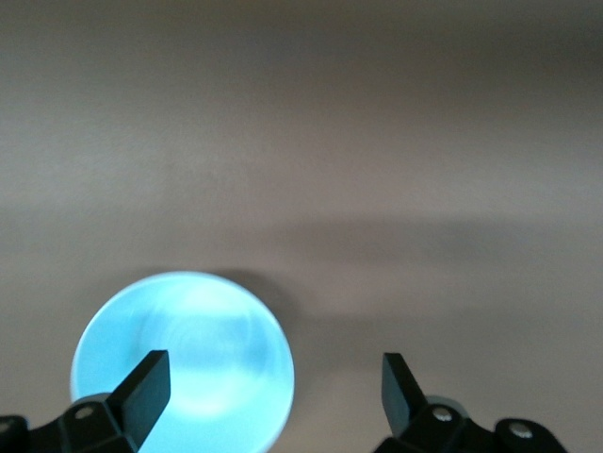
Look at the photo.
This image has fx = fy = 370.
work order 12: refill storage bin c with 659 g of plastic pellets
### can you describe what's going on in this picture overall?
a round, light blue dish-like object sits on a plain greyish-beige surface. two black gripper fingers with visible screws poke in from the bottom corners. the rest of the surface looks empty, with some soft shadows across it.

### depth of the blue bowl at pixel (x=185, y=359)
0.230 m

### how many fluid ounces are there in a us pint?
there are 16 us fluid ounces in a us pint.

### what's the real distance the blue bowl at pixel (x=185, y=359) to the spot at (x=257, y=286)
0.065 m

### Check whether the distance from the camera to the spot at (x=517, y=373) exceeds 0.5 m.
No

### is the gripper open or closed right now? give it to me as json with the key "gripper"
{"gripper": "open"}

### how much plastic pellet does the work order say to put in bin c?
the work order says to refill bin c with 659 g of plastic pellets.

